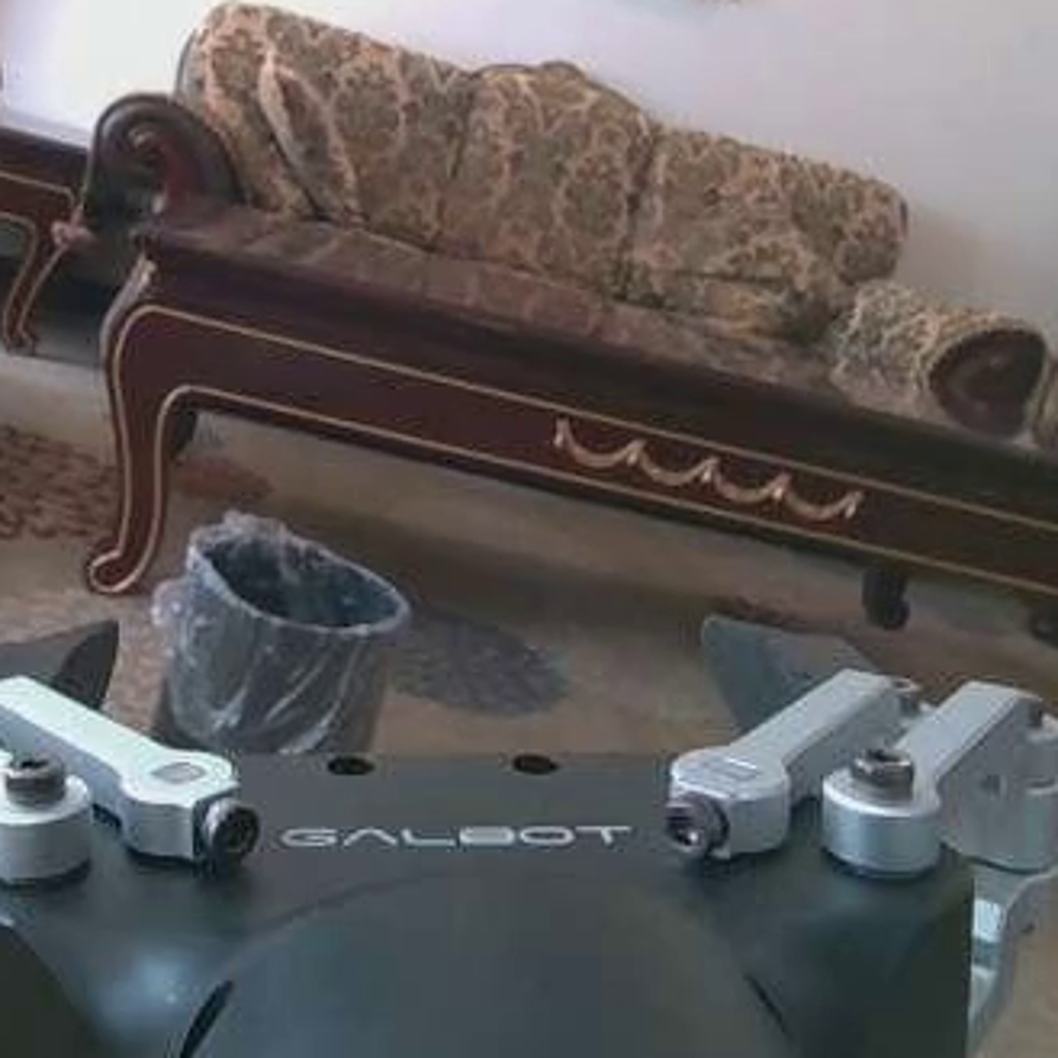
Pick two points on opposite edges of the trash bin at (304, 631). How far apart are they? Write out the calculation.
Actual span ≈ 22.6 cm
Edge pixels: (162, 631), (400, 631)
Span in pixels = 400 - 162 = 238 px
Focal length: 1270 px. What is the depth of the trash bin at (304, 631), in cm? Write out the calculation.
Distance from the camera = focal length · actual span / span in pixels = 1270 · 22.6 / 238 = 120.6 cm
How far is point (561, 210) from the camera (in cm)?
347.4
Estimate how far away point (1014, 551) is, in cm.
182.0
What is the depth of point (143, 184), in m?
2.80
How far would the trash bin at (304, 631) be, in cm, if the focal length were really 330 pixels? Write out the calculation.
Distance from the camera = focal length · actual span / span in pixels = 330 · 22.6 / 238 = 31.3 cm
